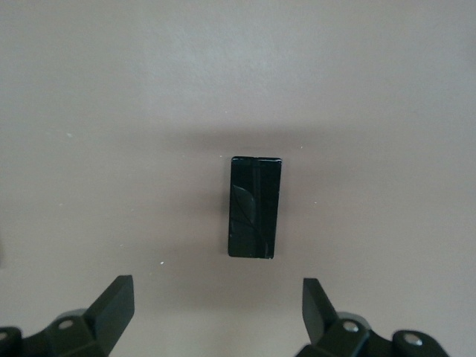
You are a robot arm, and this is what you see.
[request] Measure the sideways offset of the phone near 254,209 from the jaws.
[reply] right: 3.5 cm
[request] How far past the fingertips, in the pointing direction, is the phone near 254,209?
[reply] 26.3 cm
